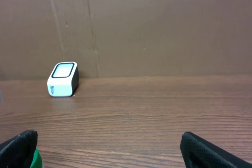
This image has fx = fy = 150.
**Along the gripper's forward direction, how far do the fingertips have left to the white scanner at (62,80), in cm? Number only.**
39.6

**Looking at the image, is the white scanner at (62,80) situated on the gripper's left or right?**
left

